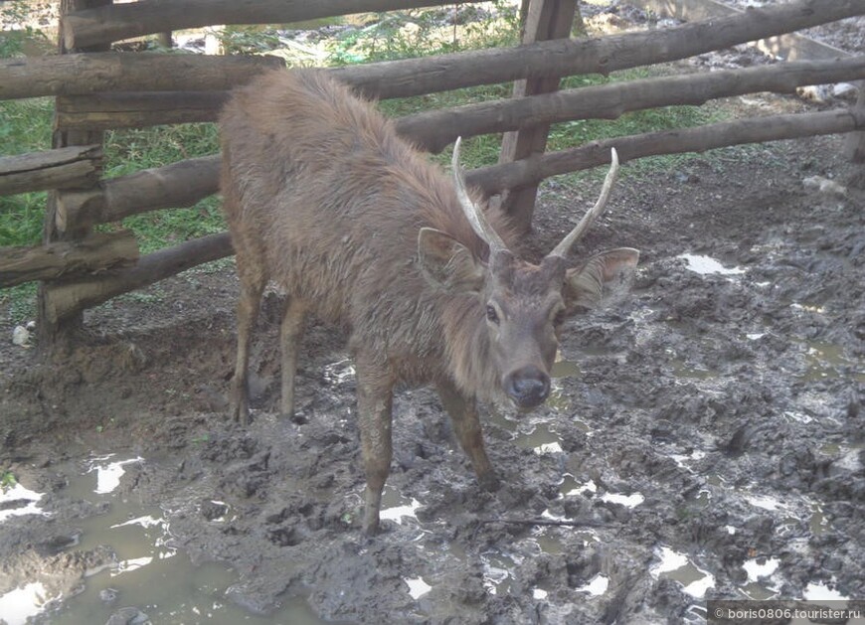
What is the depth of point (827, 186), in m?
8.852
